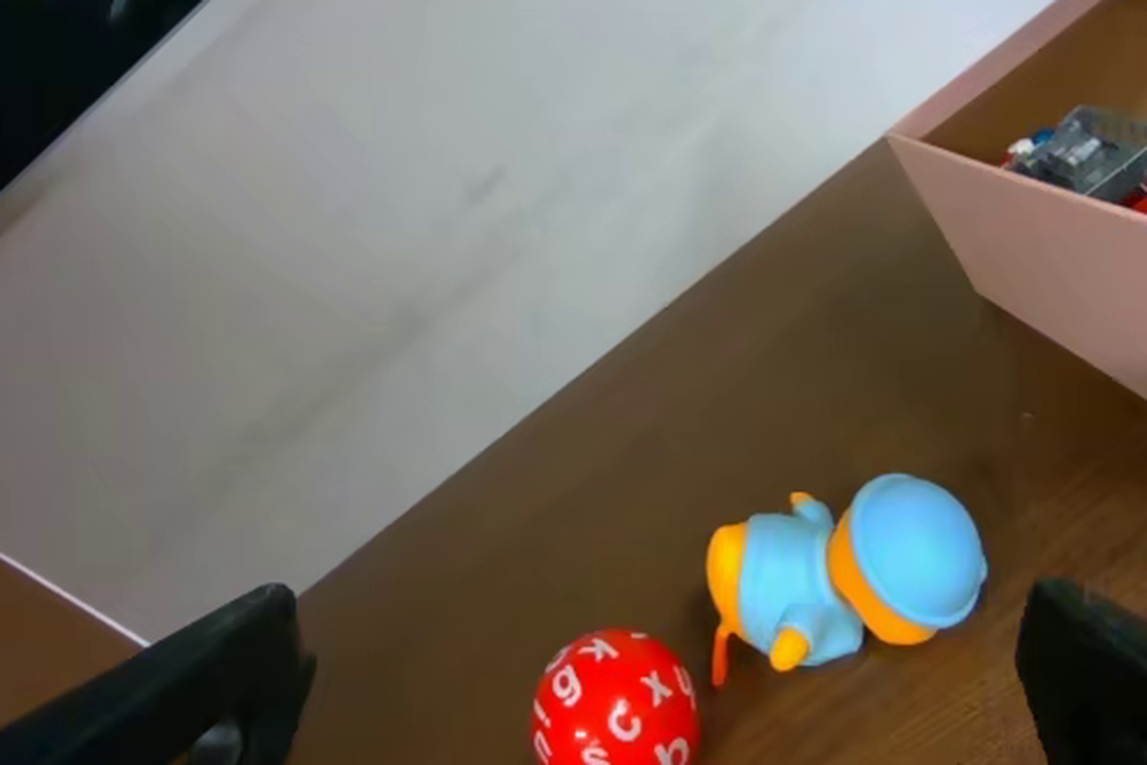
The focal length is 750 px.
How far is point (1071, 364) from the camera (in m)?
0.320
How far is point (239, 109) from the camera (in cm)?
53.0
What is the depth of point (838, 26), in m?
0.571
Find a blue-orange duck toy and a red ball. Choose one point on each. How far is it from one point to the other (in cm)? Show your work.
Blue-orange duck toy: at (815, 581), depth ≈ 27.6 cm
Red ball: at (613, 722), depth ≈ 26.1 cm
Difference across the image ≈ 8.6 cm
Depth difference = 27.6 - 26.1 = 1.5 cm
Straight-line distance = √(difference across the image² + depth difference²) = √(8.6² + 1.5²) = 8.7 cm
